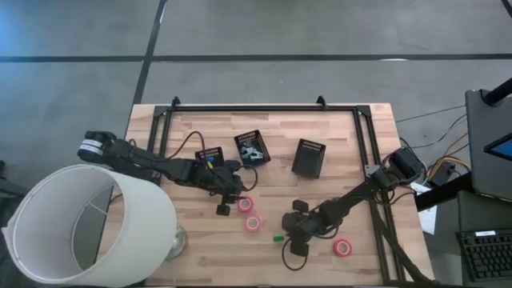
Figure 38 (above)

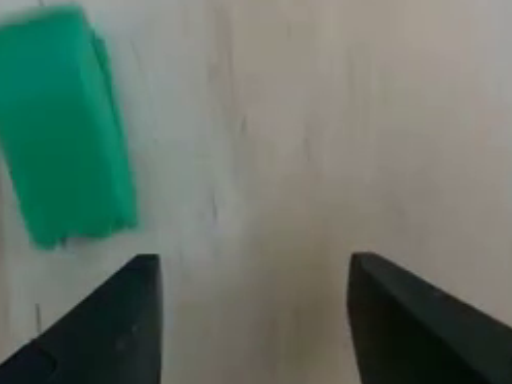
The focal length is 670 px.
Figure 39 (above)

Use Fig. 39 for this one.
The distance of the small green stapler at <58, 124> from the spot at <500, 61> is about 77mm.
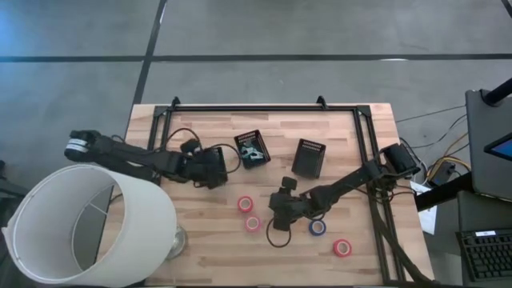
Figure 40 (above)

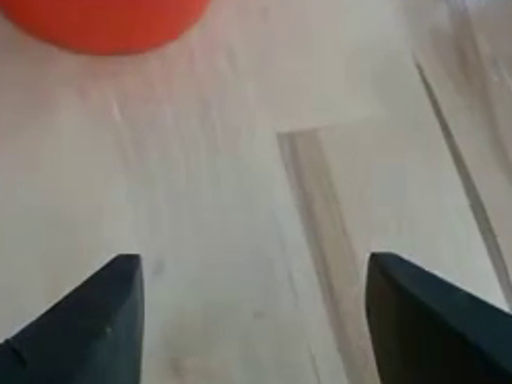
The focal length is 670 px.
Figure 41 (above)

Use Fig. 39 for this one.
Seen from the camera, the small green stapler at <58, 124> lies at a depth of 106mm.
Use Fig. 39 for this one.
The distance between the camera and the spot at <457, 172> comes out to 119mm.
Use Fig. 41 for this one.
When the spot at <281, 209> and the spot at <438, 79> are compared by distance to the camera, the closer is the spot at <281, 209>.
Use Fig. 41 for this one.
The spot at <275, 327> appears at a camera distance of 145mm.
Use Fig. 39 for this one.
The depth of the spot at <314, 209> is 120mm.
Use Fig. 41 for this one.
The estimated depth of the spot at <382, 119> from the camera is 171mm.
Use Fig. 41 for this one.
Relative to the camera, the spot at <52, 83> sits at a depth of 152mm.
